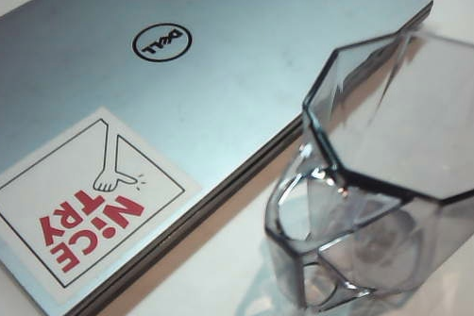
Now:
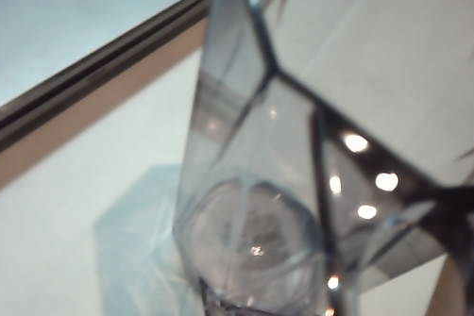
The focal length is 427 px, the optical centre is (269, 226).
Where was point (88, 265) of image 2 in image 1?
hidden
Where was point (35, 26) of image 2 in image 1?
[255, 114]
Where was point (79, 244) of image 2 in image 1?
hidden
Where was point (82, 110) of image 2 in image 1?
[281, 160]
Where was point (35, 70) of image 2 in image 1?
[256, 140]
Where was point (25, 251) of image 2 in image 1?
[254, 245]
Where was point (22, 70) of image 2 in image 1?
[249, 141]
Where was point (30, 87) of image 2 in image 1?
[254, 151]
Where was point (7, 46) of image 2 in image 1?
[241, 129]
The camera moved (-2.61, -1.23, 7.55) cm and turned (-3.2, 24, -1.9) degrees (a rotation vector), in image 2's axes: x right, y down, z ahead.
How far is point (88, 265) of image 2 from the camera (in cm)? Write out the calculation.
Same point in image 1: hidden, so can't triangulate
Estimated depth ~ 14.2 cm
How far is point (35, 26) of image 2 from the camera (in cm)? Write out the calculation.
Same point in image 1: (255, 114)
Lens distortion: small
Corrected for the turn = (255, 114) rotated by (3.2, -24, 1.9) degrees = (65, 70)
Disparity in y = 70 - 26 = 44 px
Pixels from centre = 70 - 226 = -156 px
Depth = (focal length * move down - pixels from centre * move ahead) / disparity = (427 * (-1.23) - (-156) * 7.55) / 44 = (-525.21 - (-1177.8)) / 44 = 652.59 / 44 = 14.8 cm
